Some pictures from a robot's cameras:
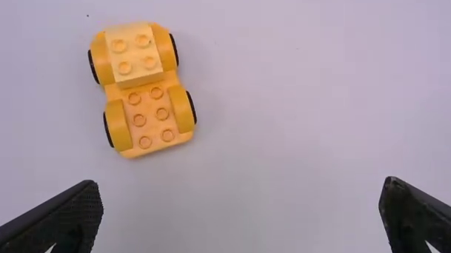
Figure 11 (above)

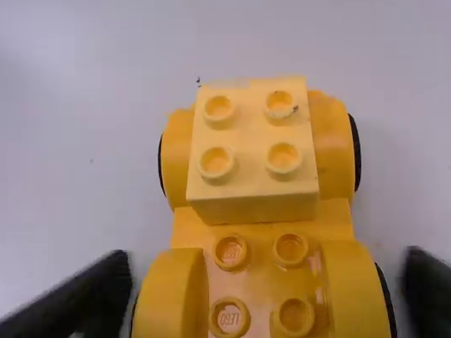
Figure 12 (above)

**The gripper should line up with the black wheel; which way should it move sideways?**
right

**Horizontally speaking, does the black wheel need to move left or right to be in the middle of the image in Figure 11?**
right

